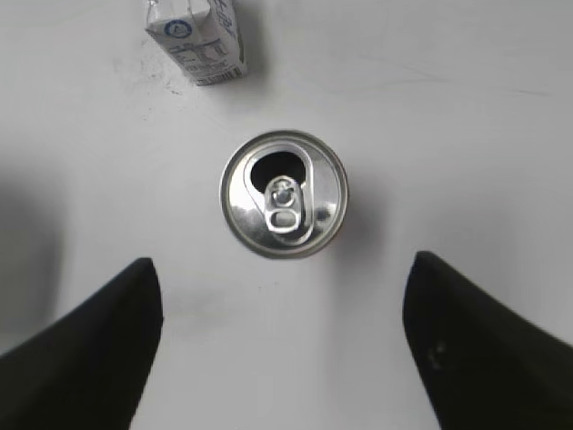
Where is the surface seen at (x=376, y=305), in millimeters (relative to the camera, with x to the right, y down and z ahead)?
(65, 65, 324)

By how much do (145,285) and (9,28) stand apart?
13.80 inches

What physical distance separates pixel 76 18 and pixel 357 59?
22.2cm

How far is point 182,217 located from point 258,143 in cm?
16.2

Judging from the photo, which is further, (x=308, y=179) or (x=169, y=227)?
(x=169, y=227)

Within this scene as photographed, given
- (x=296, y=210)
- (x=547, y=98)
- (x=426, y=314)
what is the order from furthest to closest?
(x=547, y=98) > (x=296, y=210) > (x=426, y=314)

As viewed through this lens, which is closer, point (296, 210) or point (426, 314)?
point (426, 314)

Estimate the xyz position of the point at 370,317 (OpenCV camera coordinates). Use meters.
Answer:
(0.060, 0.074, 0.324)

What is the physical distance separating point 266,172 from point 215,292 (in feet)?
0.547

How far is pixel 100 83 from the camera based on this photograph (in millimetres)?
346

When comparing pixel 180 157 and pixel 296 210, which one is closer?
pixel 296 210

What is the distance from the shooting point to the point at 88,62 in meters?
0.347

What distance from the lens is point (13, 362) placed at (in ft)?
0.241

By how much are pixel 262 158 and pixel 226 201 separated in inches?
0.97

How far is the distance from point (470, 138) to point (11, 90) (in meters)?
0.353

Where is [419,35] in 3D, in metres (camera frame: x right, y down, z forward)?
(0.099, -0.133, 0.327)

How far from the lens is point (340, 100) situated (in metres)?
0.330

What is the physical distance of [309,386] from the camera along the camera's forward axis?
12.89 inches

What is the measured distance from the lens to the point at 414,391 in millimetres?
321

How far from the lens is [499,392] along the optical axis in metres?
0.076

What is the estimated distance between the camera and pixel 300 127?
1.089ft

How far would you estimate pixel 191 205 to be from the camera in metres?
0.337

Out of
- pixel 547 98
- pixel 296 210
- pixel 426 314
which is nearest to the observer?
pixel 426 314
